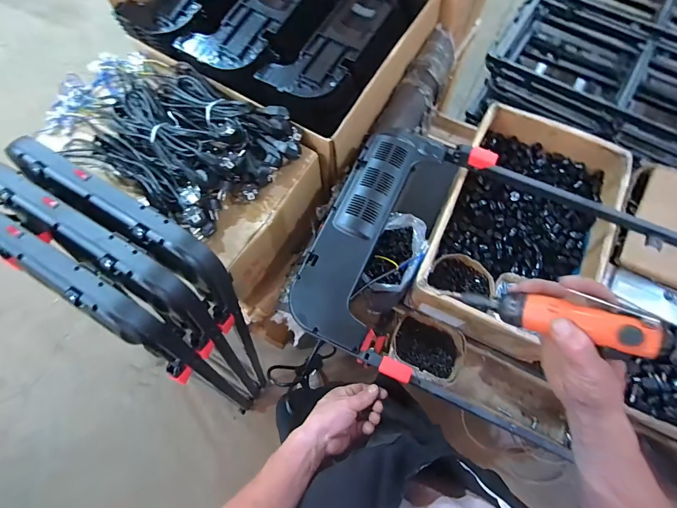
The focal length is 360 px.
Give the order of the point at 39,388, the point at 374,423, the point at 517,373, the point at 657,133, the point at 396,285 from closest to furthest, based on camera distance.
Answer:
the point at 374,423 < the point at 396,285 < the point at 517,373 < the point at 657,133 < the point at 39,388

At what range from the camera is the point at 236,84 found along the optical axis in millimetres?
759

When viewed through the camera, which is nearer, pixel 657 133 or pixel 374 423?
pixel 374 423

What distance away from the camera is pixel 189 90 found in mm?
748

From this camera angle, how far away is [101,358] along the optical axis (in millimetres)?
1531

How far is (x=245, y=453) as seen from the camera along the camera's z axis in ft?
4.862

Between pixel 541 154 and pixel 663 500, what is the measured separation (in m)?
0.757

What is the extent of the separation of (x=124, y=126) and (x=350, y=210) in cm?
50.9

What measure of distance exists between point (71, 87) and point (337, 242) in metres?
0.679

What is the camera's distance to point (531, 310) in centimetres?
38.8

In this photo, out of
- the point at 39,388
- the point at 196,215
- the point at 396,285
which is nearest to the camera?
the point at 196,215

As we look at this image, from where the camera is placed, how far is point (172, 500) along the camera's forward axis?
1.383 meters

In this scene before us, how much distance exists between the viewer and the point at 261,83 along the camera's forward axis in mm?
763

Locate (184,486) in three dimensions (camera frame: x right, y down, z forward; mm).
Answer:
(-607, 912, 1403)

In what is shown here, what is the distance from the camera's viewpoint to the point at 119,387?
1515mm

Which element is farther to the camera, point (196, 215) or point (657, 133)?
point (657, 133)

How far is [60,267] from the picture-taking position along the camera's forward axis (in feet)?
1.810

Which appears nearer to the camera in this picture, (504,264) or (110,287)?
(110,287)

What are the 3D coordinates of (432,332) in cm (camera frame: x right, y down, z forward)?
(23.2, 19.4, 87.8)

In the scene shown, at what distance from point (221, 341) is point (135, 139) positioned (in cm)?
47.1

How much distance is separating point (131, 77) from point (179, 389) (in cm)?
112.4

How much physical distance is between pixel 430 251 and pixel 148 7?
0.804 meters

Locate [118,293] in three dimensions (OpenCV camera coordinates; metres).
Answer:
(-0.333, 0.060, 0.540)
